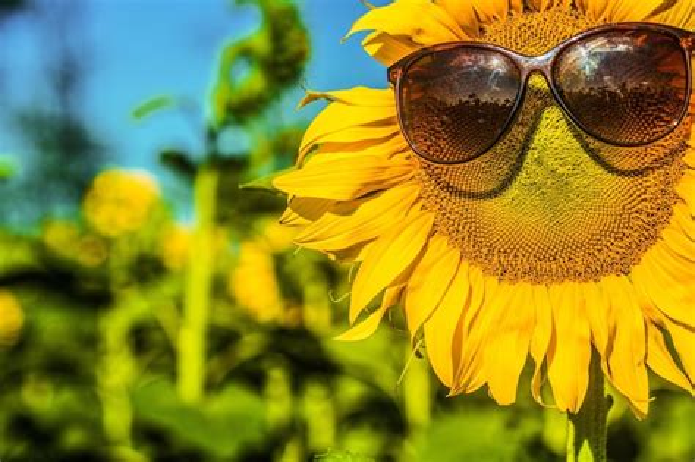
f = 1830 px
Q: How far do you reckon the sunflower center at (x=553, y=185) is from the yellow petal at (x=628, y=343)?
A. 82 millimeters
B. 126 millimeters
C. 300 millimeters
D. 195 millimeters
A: A
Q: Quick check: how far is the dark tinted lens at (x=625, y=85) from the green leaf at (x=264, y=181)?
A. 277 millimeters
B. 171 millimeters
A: B
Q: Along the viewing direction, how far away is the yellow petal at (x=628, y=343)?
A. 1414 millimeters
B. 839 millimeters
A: B
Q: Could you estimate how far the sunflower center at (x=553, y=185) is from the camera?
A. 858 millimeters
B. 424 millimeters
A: A
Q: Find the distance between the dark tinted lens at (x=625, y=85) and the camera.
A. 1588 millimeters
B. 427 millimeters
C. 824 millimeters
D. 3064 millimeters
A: C
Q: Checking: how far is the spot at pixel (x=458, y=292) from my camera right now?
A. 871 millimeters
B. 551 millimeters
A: A
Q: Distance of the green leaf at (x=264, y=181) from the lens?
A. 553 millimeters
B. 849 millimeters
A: B
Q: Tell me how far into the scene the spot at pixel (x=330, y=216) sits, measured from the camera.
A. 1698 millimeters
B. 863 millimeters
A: B
